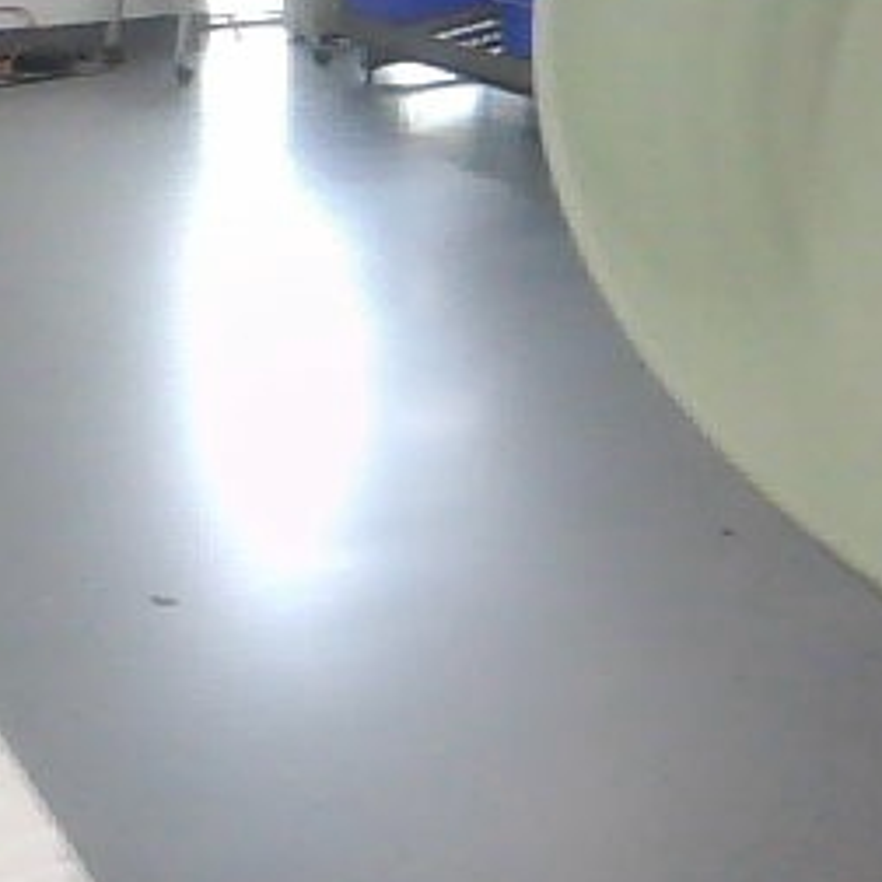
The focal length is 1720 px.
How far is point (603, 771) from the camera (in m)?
1.769
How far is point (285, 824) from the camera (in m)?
1.694
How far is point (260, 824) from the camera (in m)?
1.694
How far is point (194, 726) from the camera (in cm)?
188.6
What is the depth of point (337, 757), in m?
1.818
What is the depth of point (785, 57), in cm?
24.9
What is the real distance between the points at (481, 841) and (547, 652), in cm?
39.8
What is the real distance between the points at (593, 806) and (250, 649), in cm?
50.6
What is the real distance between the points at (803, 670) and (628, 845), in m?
0.412
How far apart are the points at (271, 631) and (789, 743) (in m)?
0.601
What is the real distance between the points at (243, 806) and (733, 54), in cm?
153.2
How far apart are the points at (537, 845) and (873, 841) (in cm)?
31.7
